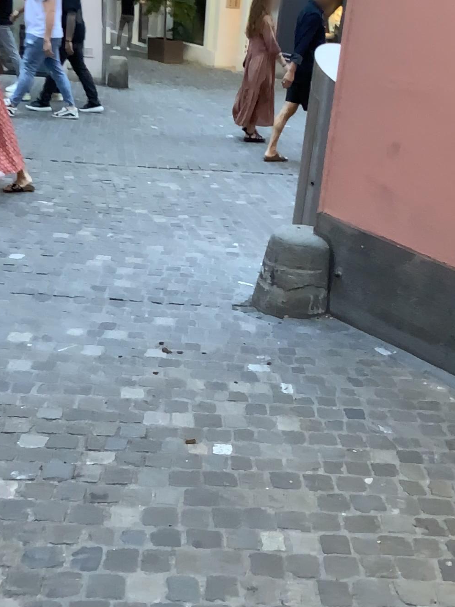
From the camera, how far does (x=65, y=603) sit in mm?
1695

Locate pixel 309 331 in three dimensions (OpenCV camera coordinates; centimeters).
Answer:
(40, 14, 355)

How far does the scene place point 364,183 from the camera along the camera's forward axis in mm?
3459

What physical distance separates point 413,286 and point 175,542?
70.9 inches

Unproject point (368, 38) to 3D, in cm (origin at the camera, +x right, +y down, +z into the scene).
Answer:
(63, -118, 332)

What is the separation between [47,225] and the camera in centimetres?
482

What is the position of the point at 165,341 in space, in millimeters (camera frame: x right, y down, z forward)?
(-281, 174, 3287)

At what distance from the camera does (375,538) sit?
6.67 ft

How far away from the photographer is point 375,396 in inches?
115

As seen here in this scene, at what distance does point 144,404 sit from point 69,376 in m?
0.37

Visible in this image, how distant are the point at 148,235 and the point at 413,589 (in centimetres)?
335

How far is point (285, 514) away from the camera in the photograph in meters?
2.12

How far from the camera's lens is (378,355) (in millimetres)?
3325

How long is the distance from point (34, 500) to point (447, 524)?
1.21 metres

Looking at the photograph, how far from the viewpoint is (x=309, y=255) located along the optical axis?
3.71m

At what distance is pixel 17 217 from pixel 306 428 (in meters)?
3.01

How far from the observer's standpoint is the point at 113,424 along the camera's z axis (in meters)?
2.53
